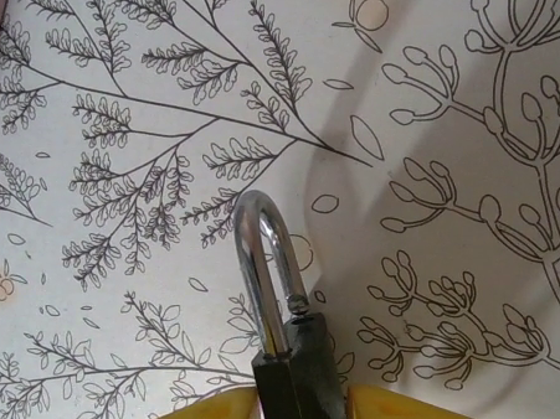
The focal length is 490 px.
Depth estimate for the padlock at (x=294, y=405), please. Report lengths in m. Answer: Roughly 0.090 metres from the viewpoint.
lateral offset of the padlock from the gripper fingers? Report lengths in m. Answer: 0.002 metres left or so.
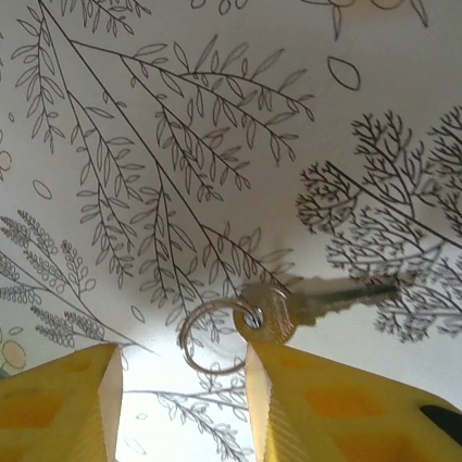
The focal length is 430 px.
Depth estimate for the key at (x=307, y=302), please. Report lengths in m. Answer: Roughly 0.104 metres from the viewpoint.
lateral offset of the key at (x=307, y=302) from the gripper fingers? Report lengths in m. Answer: 0.030 metres right or so.
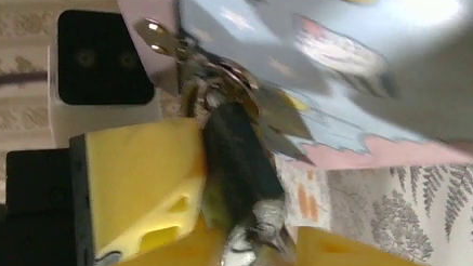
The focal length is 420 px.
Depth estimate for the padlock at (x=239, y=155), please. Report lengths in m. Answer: Roughly 0.093 metres from the viewpoint.
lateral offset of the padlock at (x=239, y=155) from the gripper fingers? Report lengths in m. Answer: 0.004 metres left or so.
